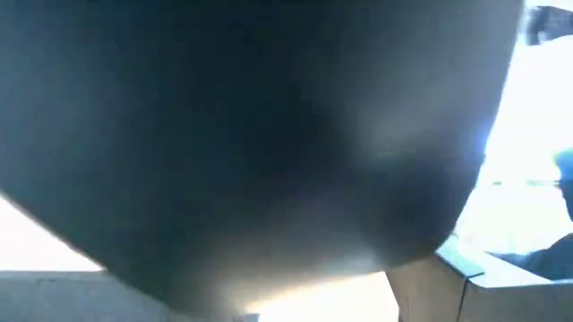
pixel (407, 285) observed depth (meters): 0.08
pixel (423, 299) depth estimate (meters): 0.07
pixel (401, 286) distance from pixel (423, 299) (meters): 0.01
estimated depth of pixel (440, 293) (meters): 0.06
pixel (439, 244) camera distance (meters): 0.07
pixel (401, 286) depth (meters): 0.08
